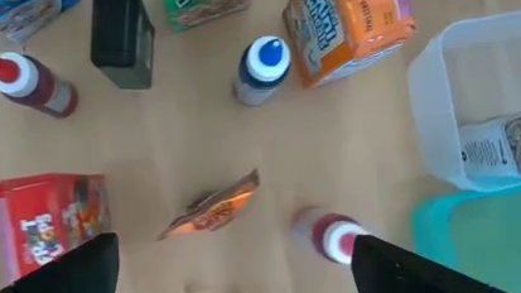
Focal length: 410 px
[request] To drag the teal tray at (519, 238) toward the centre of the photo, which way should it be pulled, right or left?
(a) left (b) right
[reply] a
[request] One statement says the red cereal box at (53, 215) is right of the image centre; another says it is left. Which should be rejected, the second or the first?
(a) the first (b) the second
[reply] a
